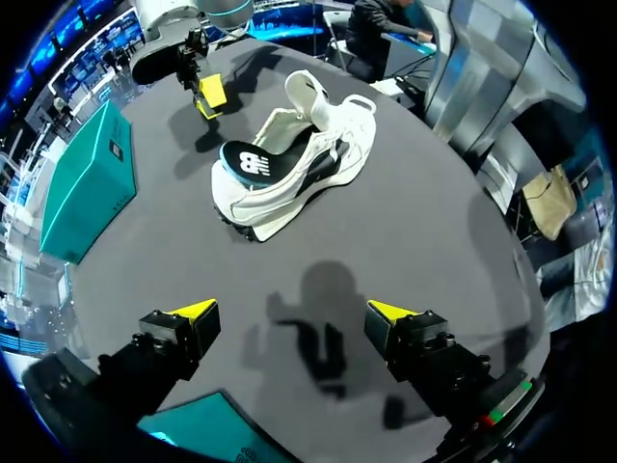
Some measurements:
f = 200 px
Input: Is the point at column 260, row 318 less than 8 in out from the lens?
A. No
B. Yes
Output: A
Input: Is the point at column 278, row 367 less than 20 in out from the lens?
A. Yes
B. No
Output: A
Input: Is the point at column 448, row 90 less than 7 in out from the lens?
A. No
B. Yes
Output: A
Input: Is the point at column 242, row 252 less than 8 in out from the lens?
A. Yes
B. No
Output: B
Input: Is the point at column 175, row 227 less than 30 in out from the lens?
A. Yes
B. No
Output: A
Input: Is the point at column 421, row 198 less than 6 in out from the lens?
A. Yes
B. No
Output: B
